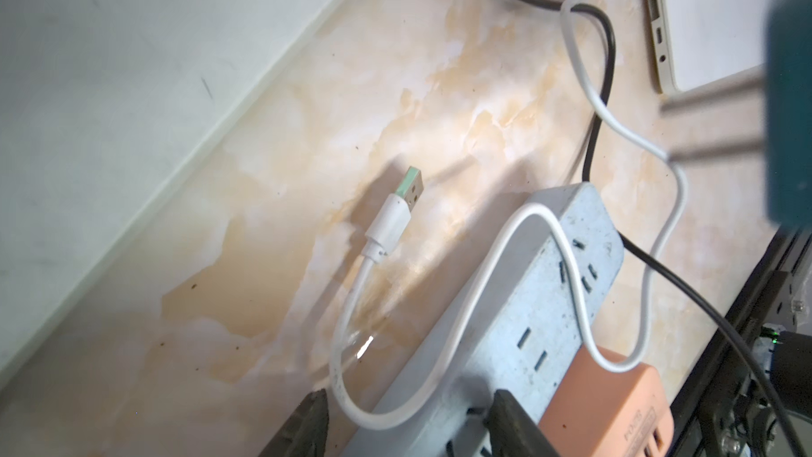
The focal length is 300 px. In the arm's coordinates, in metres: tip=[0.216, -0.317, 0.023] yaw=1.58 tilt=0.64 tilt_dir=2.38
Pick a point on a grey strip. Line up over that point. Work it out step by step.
Grey strip: at (542, 308)
Where the gripper would land: (402, 413)
Gap right in the picture ~ 0.050 m
Gap up in the picture ~ 0.029 m
Picture right, in the arm's axes = (cos(yaw), sin(yaw)) = (cos(1.58), sin(1.58)) = (-0.009, 1.000)
Picture up, in the arm's axes = (-sin(yaw), cos(yaw)) = (-1.000, -0.009)
Move = gap right * picture right + gap up * picture up = 0.050 * (-0.009, 1.000) + 0.029 * (-1.000, -0.009) = (-0.029, 0.050) m
New position = tip + move = (0.216, -0.317) + (-0.029, 0.050) = (0.187, -0.267) m
Distance to move = sqrt((-0.029)**2 + 0.050**2) = 0.058 m
Already lined up (within 0.02 m)? 0.058 >= 0.02, so no
